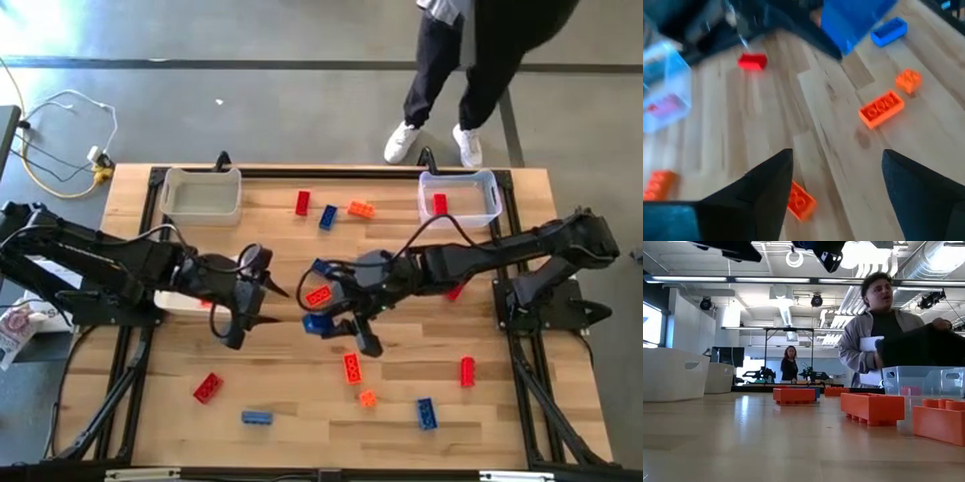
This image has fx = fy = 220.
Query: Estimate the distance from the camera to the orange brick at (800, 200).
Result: It's 29.8 cm away.
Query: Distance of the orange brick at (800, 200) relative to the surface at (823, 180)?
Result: Around 4.6 cm, point to point.
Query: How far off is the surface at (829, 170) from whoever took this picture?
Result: Approximately 32.8 cm.
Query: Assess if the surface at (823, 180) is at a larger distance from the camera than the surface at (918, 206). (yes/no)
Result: yes
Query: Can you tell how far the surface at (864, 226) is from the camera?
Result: Roughly 27.1 cm.
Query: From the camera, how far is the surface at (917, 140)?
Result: Approximately 30.7 cm.
